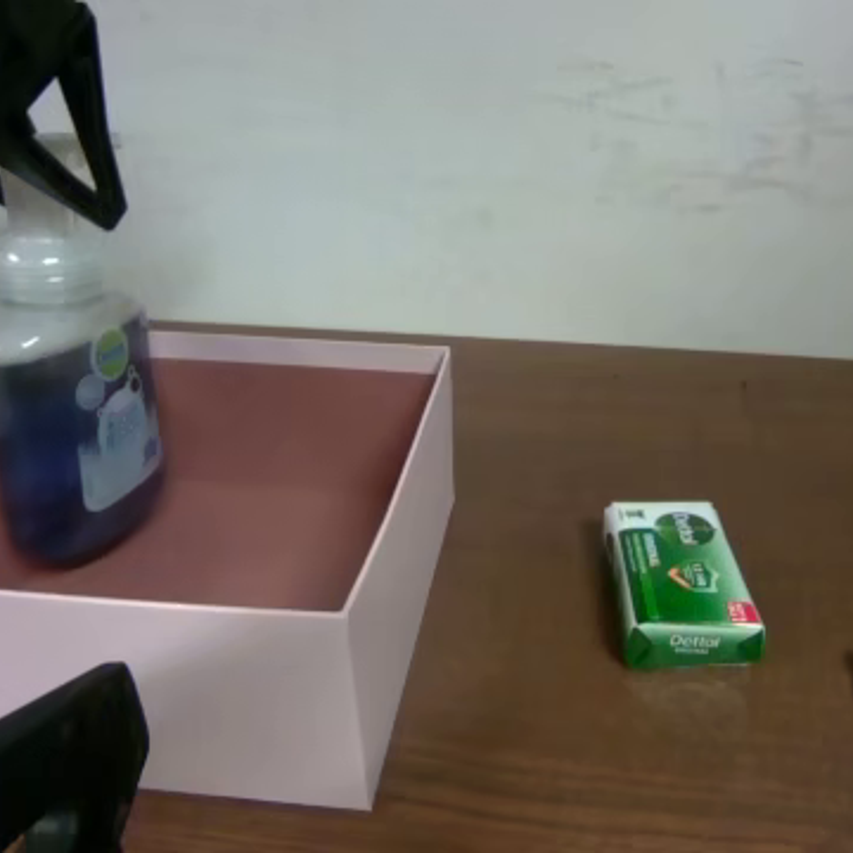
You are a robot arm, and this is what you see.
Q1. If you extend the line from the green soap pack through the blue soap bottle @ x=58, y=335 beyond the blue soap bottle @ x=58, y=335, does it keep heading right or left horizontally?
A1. Left.

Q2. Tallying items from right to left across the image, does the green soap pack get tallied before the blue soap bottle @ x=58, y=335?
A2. Yes.

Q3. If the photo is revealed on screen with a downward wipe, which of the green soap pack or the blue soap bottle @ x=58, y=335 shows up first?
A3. The blue soap bottle.

